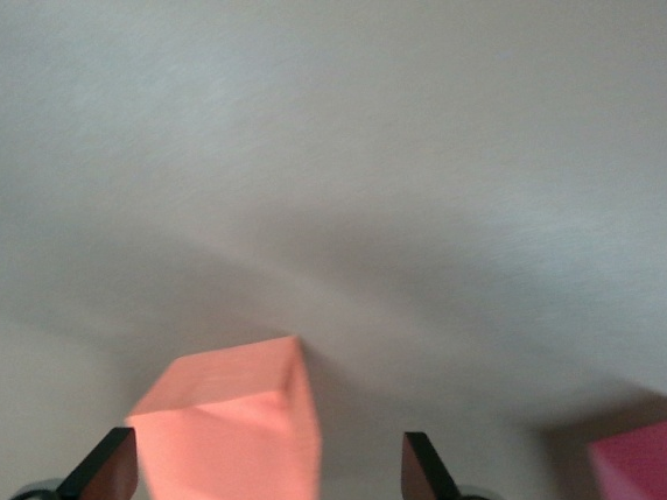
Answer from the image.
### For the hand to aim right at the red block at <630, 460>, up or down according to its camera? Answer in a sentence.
For the fingers to point right at the red block at <630, 460>, the wrist-cam view says move down.

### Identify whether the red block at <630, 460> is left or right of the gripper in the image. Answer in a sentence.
The red block at <630, 460> is positioned to the gripper's right.

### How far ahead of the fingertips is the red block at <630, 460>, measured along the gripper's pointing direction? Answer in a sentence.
Along the gripper's pointing direction, the red block at <630, 460> lies ahead of the fingertips by 46 millimeters.

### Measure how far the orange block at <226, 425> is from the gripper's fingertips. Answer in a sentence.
The gap between the jaw tips and the orange block at <226, 425> is about 20 millimeters.

